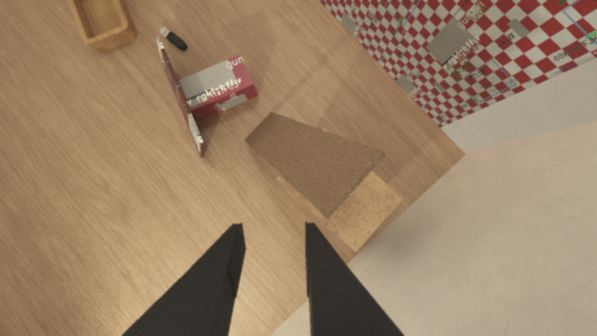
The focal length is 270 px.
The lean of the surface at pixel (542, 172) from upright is 0 degrees.
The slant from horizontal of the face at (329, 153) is 58 degrees.
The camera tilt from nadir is 5 degrees.
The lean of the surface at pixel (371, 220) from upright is 90 degrees.
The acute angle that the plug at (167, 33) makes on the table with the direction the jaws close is 39 degrees.
